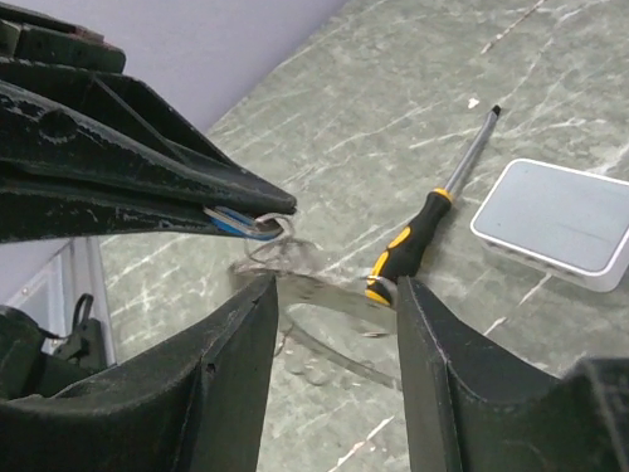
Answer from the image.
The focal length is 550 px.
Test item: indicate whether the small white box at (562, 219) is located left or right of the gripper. It's right for the small white box at (562, 219).
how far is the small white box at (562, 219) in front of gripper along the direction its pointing Close to 148 millimeters.
